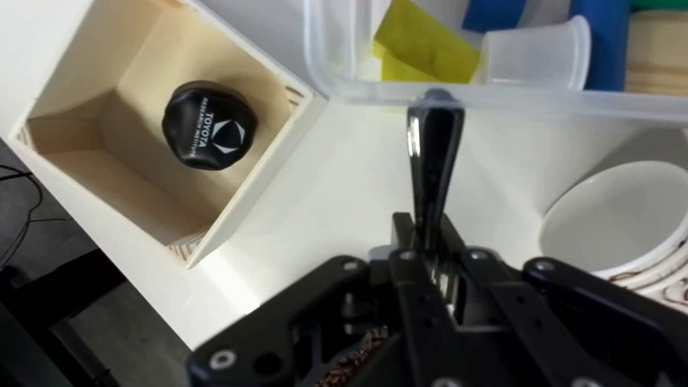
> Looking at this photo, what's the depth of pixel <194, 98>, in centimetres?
around 23.0 centimetres
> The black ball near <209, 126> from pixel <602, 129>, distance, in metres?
around 0.261 metres
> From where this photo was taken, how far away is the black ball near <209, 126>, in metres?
around 0.234 metres
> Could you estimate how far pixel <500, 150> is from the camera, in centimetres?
around 27.8 centimetres
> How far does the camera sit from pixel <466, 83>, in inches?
around 9.9 inches
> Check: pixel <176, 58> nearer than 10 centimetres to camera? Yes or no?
no
